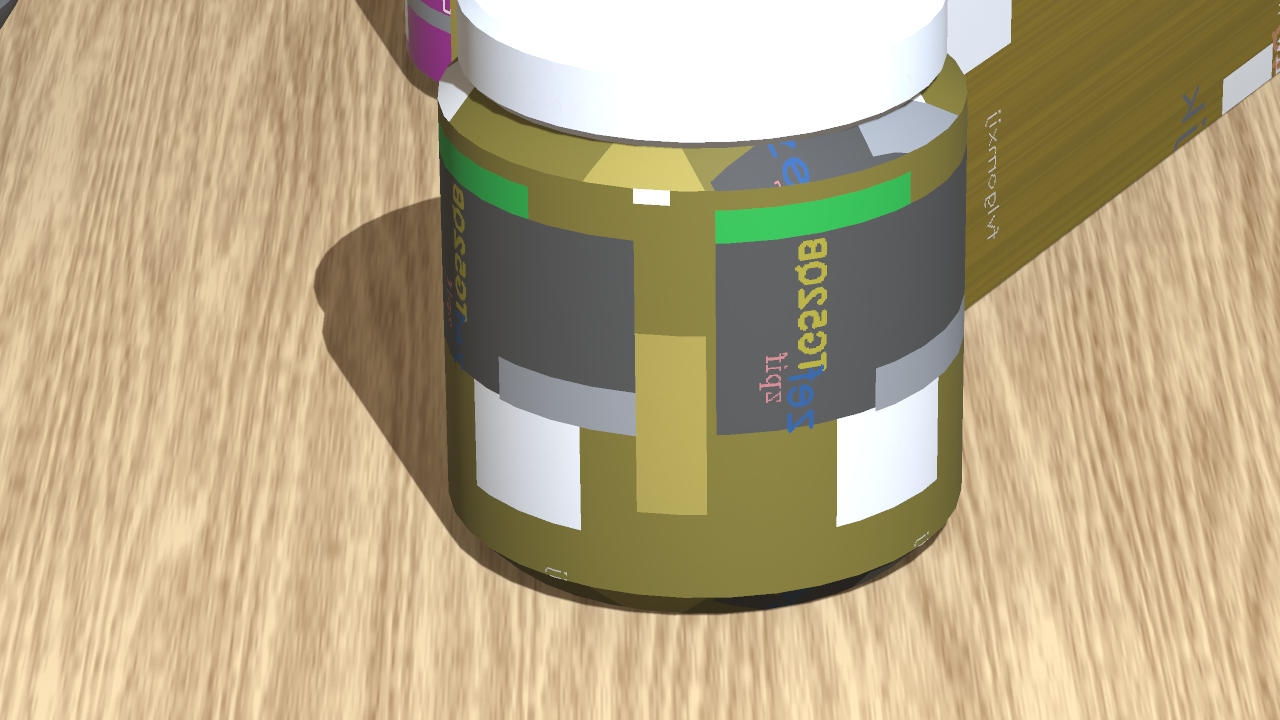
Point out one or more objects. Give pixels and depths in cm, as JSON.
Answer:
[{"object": "jar", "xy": [703, 292], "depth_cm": 88.9}]

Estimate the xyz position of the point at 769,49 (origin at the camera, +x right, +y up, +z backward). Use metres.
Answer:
(0.021, 0.050, -0.883)

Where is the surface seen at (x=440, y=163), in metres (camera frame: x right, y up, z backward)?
(-0.033, 0.033, -0.922)

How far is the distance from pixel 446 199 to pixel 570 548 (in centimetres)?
6.2

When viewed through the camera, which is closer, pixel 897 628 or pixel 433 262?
pixel 897 628

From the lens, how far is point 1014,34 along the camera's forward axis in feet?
3.353

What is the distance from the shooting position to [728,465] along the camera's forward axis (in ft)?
2.959

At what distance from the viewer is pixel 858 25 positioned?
0.892m

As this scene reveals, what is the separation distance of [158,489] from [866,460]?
0.133m

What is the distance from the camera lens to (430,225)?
1.069m

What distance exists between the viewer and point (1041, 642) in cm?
90.9

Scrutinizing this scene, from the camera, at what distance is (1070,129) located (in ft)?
3.452

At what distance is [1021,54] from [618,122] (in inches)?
6.41

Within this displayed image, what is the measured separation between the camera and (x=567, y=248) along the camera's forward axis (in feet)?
2.927

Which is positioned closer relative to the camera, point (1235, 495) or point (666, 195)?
point (666, 195)

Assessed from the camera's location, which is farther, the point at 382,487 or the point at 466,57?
the point at 382,487

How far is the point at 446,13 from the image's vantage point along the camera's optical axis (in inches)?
43.77

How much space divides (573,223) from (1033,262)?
0.597 ft
